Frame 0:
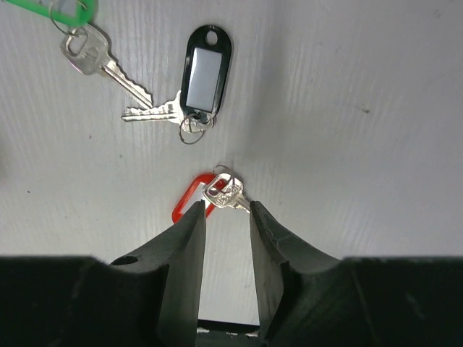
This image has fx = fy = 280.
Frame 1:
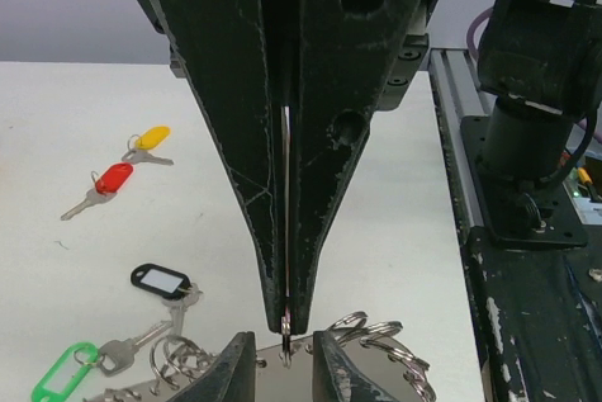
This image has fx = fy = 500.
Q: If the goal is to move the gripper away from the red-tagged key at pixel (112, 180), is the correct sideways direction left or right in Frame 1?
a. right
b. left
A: a. right
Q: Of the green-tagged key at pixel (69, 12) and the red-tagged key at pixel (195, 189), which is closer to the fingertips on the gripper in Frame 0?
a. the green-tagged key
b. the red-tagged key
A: b. the red-tagged key
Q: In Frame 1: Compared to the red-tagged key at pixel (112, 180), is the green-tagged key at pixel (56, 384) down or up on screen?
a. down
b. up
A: a. down
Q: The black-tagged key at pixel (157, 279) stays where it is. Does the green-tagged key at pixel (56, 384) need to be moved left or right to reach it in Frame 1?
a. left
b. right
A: b. right
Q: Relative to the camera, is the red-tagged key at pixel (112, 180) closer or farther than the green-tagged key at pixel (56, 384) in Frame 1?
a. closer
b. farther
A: b. farther
